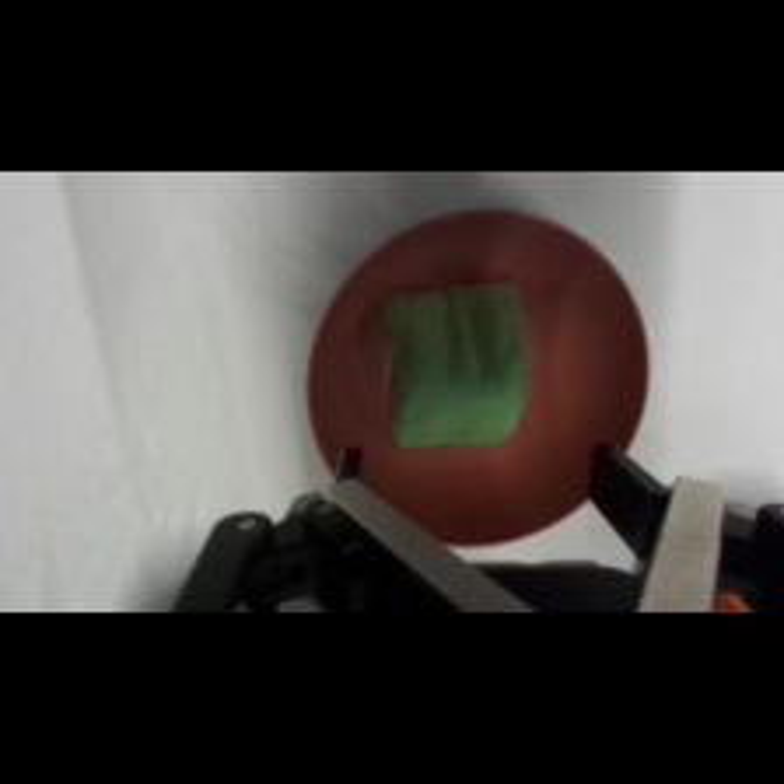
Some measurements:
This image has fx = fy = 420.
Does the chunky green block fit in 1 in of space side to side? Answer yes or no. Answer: no
